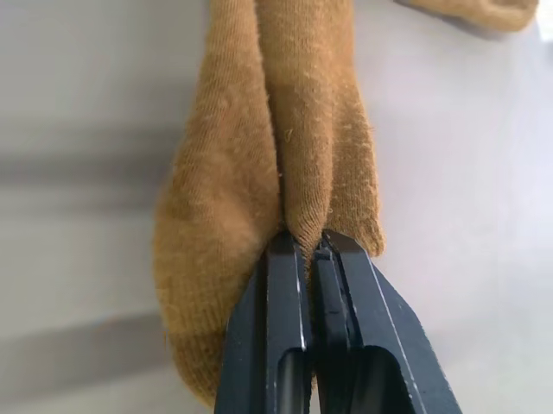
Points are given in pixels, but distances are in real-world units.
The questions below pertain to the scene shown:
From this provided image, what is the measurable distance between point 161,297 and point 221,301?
0.049 ft

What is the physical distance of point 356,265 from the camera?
7.5 centimetres

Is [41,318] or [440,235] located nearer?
[41,318]

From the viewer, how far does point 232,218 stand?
84 mm

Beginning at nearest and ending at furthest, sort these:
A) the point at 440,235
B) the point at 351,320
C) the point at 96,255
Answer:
1. the point at 351,320
2. the point at 96,255
3. the point at 440,235

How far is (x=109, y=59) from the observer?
0.298 ft

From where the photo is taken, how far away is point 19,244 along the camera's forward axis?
78 mm

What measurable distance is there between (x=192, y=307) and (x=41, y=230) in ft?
0.13

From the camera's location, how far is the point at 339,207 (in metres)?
0.10

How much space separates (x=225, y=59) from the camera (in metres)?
0.09

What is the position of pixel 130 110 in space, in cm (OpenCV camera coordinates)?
(-3.8, -2.6, 9.0)

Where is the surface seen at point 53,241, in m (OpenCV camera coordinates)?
(-0.052, 0.008, 0.080)

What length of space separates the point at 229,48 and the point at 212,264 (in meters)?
0.06

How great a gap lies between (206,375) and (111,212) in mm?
46

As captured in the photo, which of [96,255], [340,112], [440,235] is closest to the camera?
[96,255]

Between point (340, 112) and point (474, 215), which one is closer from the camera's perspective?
point (340, 112)

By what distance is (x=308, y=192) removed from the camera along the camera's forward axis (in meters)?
0.09

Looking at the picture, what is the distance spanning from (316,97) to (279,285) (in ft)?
0.18

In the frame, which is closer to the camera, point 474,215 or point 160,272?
point 160,272

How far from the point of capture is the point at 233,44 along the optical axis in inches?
3.56

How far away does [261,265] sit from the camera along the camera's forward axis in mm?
80

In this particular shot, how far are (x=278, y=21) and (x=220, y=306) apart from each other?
8.1 cm

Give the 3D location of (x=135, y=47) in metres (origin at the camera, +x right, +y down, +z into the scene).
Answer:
(-0.038, -0.044, 0.093)
